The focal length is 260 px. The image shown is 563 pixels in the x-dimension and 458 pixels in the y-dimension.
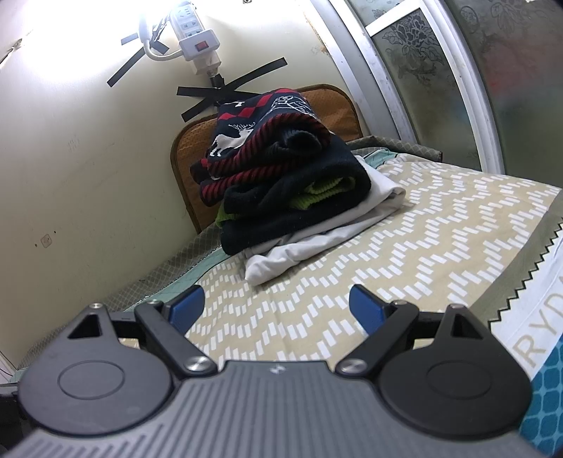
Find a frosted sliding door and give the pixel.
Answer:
(457, 70)

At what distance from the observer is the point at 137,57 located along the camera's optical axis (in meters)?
0.295

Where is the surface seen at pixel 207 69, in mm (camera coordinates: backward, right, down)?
(-333, -123, -261)

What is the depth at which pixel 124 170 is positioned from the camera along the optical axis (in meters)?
0.337

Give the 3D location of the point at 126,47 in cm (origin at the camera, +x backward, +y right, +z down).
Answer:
(-28.2, -26.0, -31.0)

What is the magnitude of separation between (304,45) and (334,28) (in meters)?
0.082

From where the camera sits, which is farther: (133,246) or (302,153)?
(133,246)

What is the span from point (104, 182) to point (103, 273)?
14.9cm

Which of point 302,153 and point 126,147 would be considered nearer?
point 302,153

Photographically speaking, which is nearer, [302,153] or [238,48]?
[302,153]

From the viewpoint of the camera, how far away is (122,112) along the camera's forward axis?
31.3cm

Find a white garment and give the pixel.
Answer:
(316, 243)

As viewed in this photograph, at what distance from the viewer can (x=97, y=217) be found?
33.7 cm

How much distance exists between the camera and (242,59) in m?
0.348

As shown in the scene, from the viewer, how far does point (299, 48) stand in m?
0.370

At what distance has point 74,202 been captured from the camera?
0.317m

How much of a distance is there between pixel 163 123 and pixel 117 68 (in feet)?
0.456

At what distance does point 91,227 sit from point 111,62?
0.899 feet

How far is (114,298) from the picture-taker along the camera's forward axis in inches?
14.30

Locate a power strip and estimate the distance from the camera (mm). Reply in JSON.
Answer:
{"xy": [197, 39], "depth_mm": 300}
